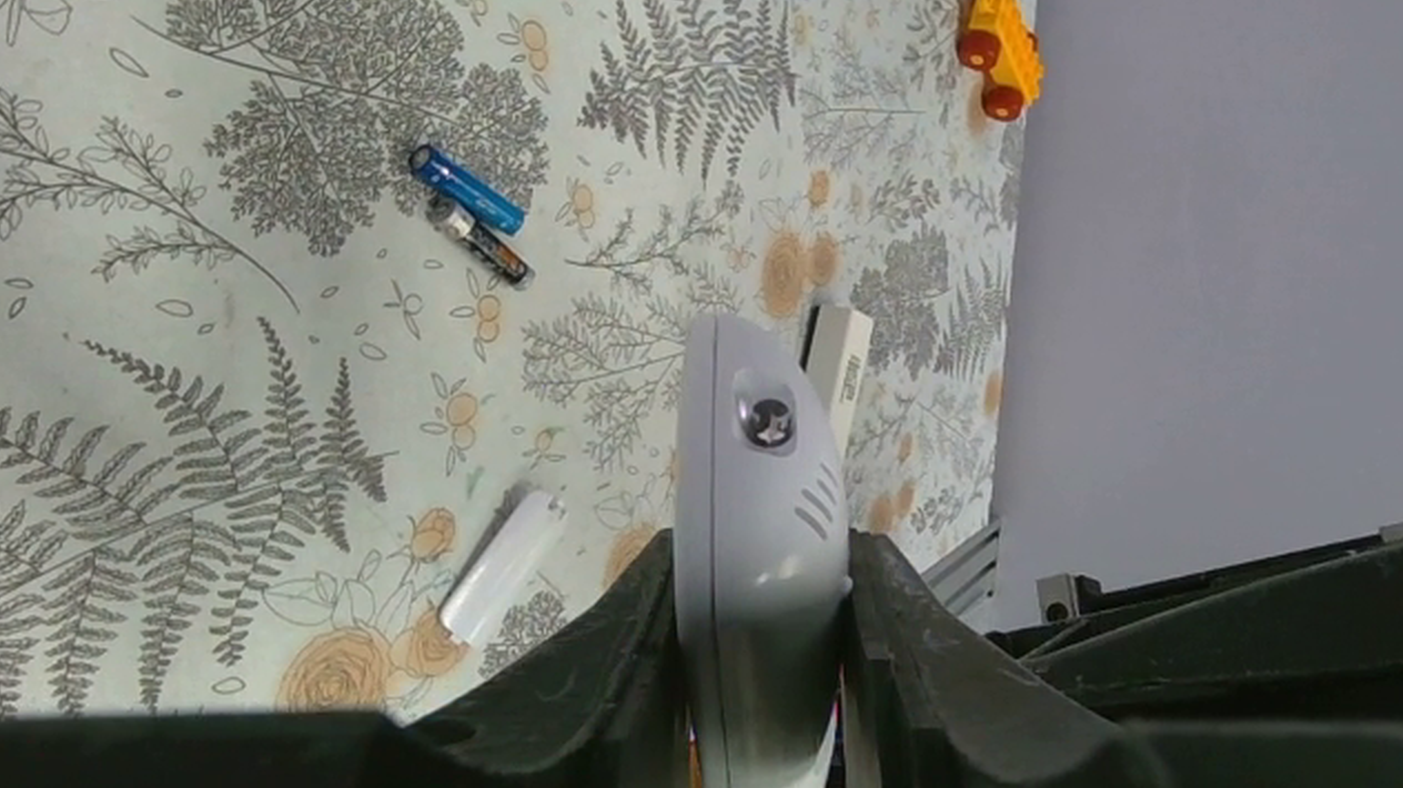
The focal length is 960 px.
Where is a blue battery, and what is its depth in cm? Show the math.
Pixel: (440, 174)
Edges: (412, 153), (520, 226)
Size in pixels = √((520 - 412)² + (226 - 153)²) = 130 px
Physical size ≈ 4.2 cm
Distance from the camera = focal length · physical size / size in pixels = 960 · 4.2 / 130 = 31.0 cm
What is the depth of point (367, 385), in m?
0.30
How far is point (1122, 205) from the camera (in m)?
0.78
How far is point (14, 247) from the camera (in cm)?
21.4
